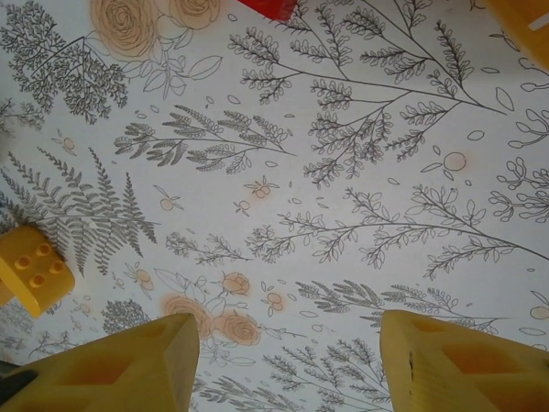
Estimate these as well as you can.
> Would moving the gripper left in the camera's view bring it closer to the orange-yellow studded brick @ (26, 270)?
yes
> In photo terms, if a rope tied to the orange-yellow studded brick @ (26, 270) is pulled rightwards, does the orange-yellow studded brick @ (26, 270) move away from the centre or toward the centre?
toward the centre
